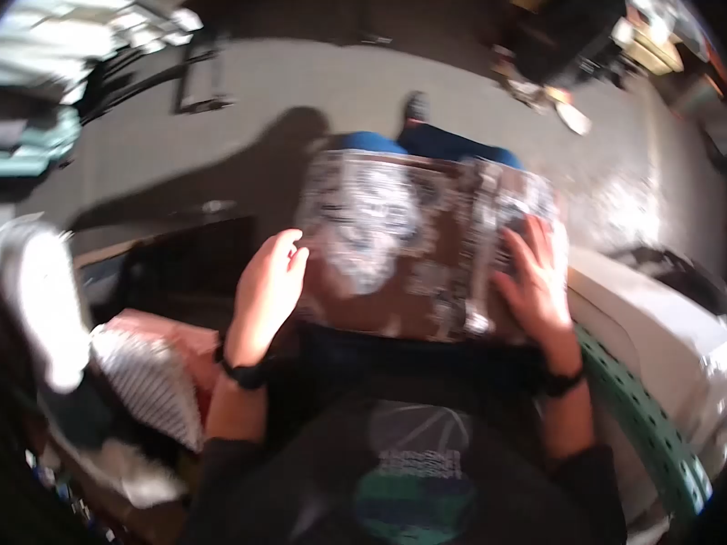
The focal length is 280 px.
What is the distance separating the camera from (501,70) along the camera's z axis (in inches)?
34.35

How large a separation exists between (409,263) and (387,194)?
0.10 meters

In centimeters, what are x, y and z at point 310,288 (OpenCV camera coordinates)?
(-7.3, 2.2, 38.3)

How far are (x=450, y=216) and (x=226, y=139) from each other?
1.11 metres

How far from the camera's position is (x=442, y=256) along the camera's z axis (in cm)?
37.3

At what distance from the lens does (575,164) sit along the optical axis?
991mm

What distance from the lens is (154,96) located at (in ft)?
3.04

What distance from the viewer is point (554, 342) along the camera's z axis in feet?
0.93

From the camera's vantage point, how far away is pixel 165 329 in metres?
0.38

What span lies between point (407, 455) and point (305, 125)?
4.046 ft

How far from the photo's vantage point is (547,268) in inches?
12.36

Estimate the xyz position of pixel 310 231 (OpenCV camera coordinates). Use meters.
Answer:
(-0.076, -0.059, 0.395)

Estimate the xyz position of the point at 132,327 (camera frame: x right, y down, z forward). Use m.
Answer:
(-0.417, 0.104, 0.371)

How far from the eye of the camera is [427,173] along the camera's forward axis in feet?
1.26

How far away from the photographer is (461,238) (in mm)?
357

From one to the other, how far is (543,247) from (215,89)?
1328 mm

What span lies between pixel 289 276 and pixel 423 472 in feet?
0.90

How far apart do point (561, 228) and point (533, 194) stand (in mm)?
79
